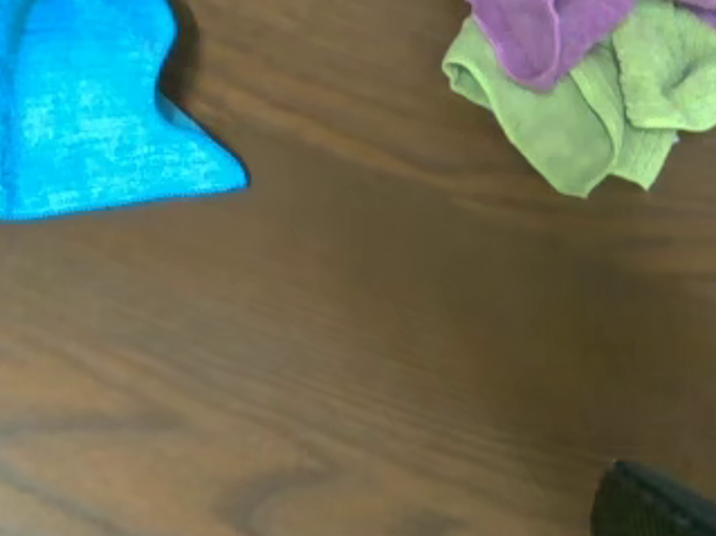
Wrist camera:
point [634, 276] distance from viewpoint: 48.8 cm
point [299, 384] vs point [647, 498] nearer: Point [647, 498]
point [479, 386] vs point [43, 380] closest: Point [43, 380]
